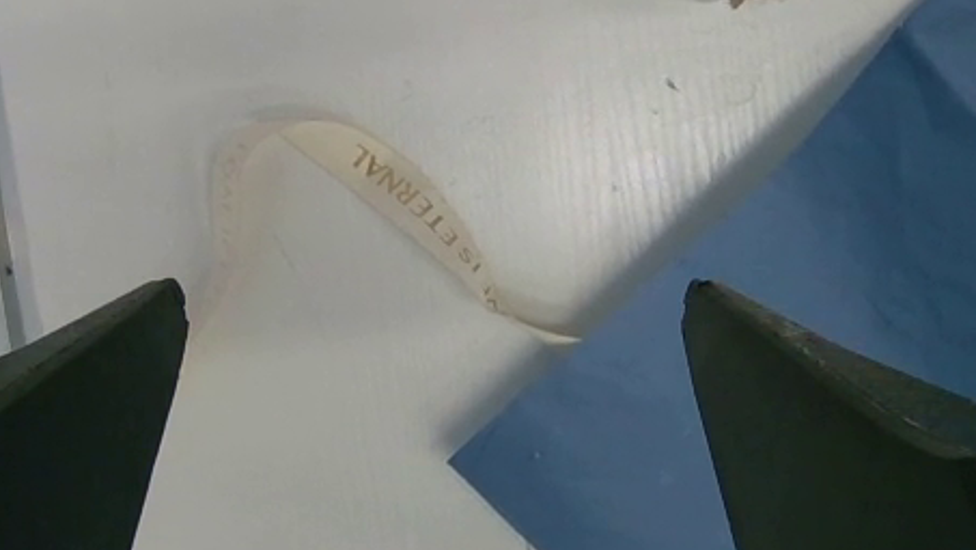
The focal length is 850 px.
Query: Is the blue paper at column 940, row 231 to your left, gripper-wise?
A) Yes
B) No
Result: B
Query: Can you tell me the distance from the gripper's fingers to the cream ribbon?
A) 22.3 centimeters
B) 15.3 centimeters
C) 32.6 centimeters
D) 47.5 centimeters
Result: A
Query: Would a 7 centimeters advance of the TCP along its approach vector fall short of the blue paper?
A) Yes
B) No
Result: A
